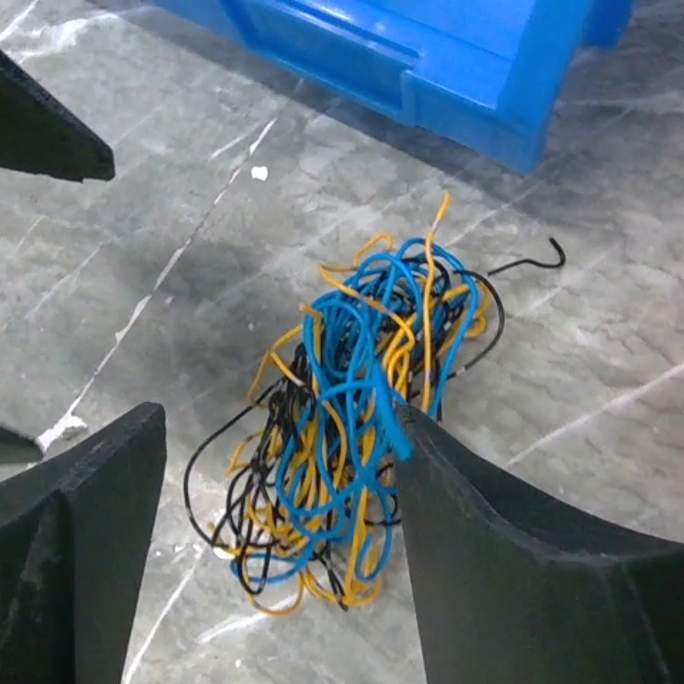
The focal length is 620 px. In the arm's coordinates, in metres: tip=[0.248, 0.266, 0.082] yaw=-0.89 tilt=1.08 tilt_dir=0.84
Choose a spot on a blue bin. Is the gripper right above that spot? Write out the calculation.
Blue bin: at (453, 64)
Going straight down, the gripper lands at: (317, 425)
Offset right in the image ≈ 0.046 m
Offset up in the image ≈ 0.095 m
Image right, in the arm's axes = (cos(yaw), sin(yaw)) = (cos(-0.89), sin(-0.89)) = (0.629, -0.777)
Image up, in the arm's axes = (-sin(yaw), cos(yaw)) = (0.777, 0.629)
Move = offset right * image right + offset up * image up = 0.046 * (0.629, -0.777) + 0.095 * (0.777, 0.629) = (0.103, 0.024) m
Target = tip + move = (0.248, 0.266) + (0.103, 0.024) = (0.351, 0.290) m
Length of the move = sqrt(0.103^2 + 0.024^2) = 0.106 m
Lined up (within 0.02 m)? 0.106 >= 0.02, so no
